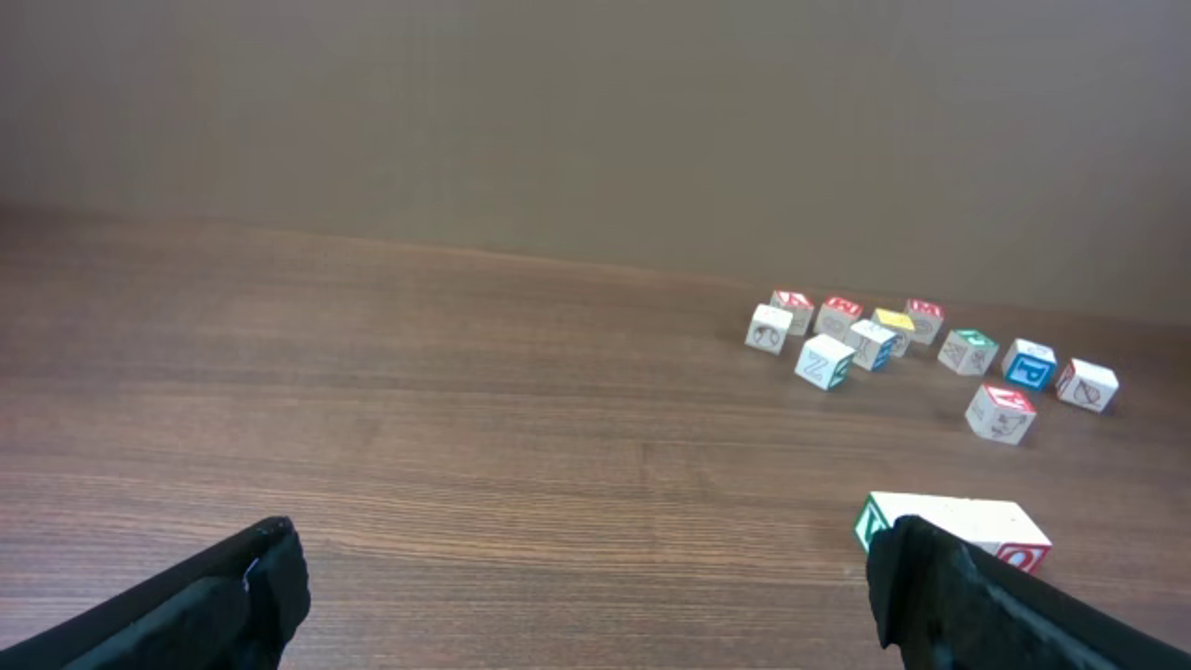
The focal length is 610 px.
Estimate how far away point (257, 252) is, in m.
0.549
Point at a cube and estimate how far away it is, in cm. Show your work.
Position in the image: (825, 360)
Edge pixels: (803, 350), (846, 372)
Apparent span = √((846 − 803)² + (372 − 350)²) = 48 px
Actual span ≈ 3.7 cm
Distance from the camera = focal length × actual span / apparent span = 610 × 3.7 / 48 = 47.0 cm
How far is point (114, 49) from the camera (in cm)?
51.0
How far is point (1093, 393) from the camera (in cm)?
49.6
